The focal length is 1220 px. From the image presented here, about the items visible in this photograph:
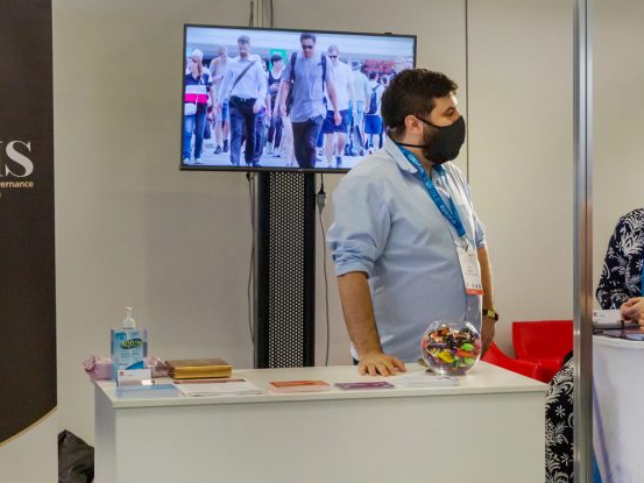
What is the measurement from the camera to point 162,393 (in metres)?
2.88

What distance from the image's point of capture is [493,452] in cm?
297

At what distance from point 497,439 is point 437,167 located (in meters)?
0.90

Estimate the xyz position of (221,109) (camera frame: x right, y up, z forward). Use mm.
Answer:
(-428, 565, 5277)

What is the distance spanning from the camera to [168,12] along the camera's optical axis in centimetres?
576

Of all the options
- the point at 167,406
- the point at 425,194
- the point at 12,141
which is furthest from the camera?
the point at 12,141

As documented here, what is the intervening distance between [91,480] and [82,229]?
1.14m

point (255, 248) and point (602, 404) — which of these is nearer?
point (602, 404)

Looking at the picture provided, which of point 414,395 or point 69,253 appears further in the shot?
point 69,253

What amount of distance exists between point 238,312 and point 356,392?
9.87 feet

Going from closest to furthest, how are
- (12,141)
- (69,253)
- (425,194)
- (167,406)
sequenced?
(167,406)
(425,194)
(12,141)
(69,253)

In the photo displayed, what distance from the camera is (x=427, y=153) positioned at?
345cm

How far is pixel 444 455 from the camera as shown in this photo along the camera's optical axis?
2.95m

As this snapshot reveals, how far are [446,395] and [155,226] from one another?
3054mm

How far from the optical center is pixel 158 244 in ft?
18.9

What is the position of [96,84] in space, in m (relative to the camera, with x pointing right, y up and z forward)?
(-1.03, 0.72, 5.69)

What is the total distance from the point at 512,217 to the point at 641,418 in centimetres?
320

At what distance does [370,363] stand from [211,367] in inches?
16.5

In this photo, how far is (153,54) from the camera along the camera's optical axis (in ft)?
18.9

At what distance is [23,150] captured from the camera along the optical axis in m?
4.81

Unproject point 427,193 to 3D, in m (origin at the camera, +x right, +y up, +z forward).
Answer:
(0.30, 0.14, 3.46)

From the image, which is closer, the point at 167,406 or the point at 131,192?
the point at 167,406

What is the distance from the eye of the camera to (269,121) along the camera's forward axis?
5320mm
